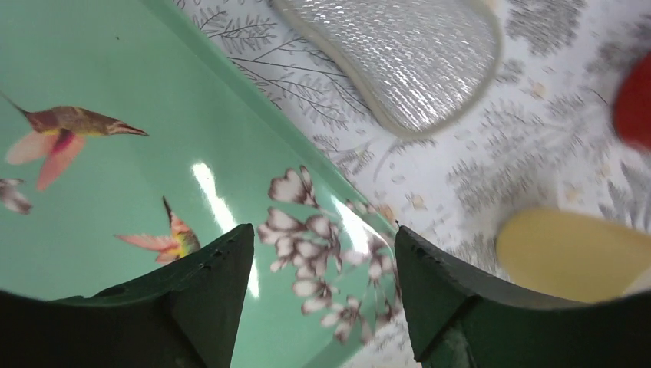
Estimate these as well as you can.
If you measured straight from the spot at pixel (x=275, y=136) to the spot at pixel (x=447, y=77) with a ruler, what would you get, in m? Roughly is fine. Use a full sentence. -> The vector from the spot at pixel (x=275, y=136) to the spot at pixel (x=447, y=77) has a length of 0.11 m.
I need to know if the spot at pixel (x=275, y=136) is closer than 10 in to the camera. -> Yes.
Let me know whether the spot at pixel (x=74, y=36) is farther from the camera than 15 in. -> No.
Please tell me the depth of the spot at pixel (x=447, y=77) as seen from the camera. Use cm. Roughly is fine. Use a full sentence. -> The z-distance from the camera to the spot at pixel (x=447, y=77) is 20 cm.
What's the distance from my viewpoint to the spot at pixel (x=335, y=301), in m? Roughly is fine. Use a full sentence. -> The range from the camera to the spot at pixel (x=335, y=301) is 0.25 m.
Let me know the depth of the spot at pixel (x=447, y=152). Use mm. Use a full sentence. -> The range from the camera to the spot at pixel (x=447, y=152) is 236 mm.
